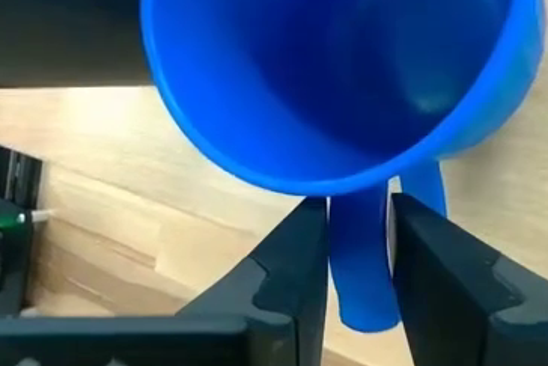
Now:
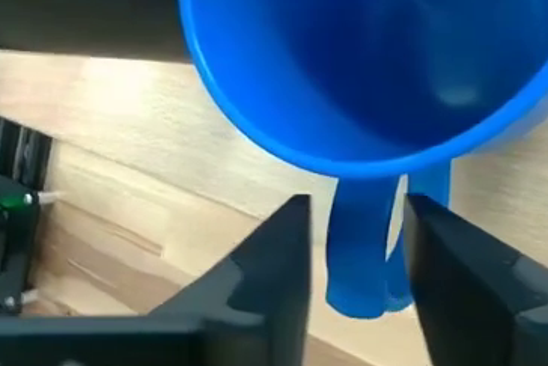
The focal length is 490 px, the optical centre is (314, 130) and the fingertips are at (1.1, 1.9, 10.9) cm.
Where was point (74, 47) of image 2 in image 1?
[48, 78]
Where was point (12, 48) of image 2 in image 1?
out of view
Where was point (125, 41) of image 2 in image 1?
[97, 69]
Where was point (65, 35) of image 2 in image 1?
[39, 67]
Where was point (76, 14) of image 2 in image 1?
[45, 48]
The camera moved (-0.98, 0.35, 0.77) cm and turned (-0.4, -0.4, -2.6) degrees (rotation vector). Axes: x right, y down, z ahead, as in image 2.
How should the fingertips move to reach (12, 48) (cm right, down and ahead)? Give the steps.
Same point in image 1: out of view, so can't triangulate
Depth ≈ 12.5 cm
Right of the camera = (x - centre x) * depth / focal length = (12 - 314) * 12.5 / 490 = -7.7 cm
Down from the camera = (y - centre y) * depth / focal length = (48 - 130) * 12.5 / 490 = -2.1 cm
Offset = (right, down, depth) - fingertips = (-7.7, -2.1, 12.5) - (1.1, 1.9, 10.9) = (-8.8, -4.0, 1.6) cm
Would closing now pinch that exact spot? no
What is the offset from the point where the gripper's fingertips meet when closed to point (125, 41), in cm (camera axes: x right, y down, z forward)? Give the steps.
Same point in image 1: (97, 69)
Lens distortion: small
Without the rotation = (97, 69) rotated by (0.4, 0.4, 2.6) degrees = (104, 56)
Shift in x = 104 - 125 = -21 px
Pixels from centre = 104 - 314 = -210 px
Depth = (focal length * move right - pixels from centre * move ahead) / shift = (490 * (-0.98) - (-210) * 0.77) / (-21) = (-480.2 - (-161.7)) / (-21) = -318.5 / (-21) = 15.2 cm
Right of the camera = (x - centre x) * depth / focal length = (125 - 314) * 15.2 / 490 = -5.9 cm
Down from the camera = (y - centre y) * depth / focal length = (41 - 130) * 15.2 / 490 = -2.8 cm
Offset = (right, down, depth) - fingertips = (-5.9, -2.8, 15.2) - (1.1, 1.9, 10.9) = (-7.0, -4.7, 4.3) cm
Would closing now pinch that exact spot? no
